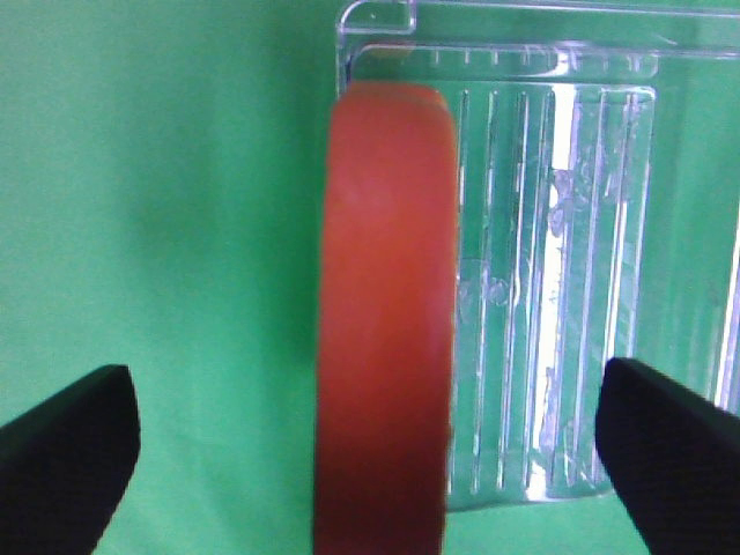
camera depth of the spot at pixel (154, 500)	8.6 inches
distance to the spot at pixel (157, 126) minus distance to the spot at pixel (733, 427)	4.2 inches
the spot at pixel (443, 49) depth value	8.0 inches
measured depth of the spot at pixel (392, 451)	3.3 inches
